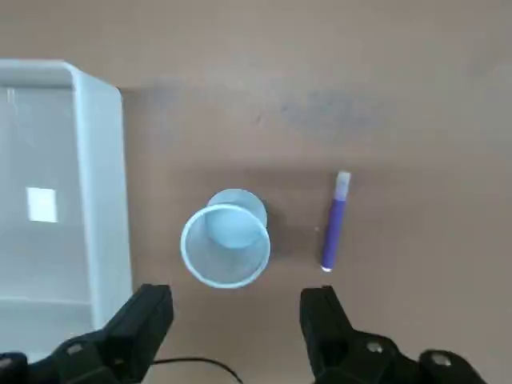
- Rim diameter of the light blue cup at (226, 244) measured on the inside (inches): 3
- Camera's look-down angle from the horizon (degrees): 78
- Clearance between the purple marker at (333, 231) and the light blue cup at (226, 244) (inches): 3
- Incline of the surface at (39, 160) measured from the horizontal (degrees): 1
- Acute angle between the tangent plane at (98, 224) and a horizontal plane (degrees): 85
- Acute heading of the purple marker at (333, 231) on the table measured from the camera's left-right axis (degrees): 83
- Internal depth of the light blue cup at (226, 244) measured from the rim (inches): 3
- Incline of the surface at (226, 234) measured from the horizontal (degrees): 4
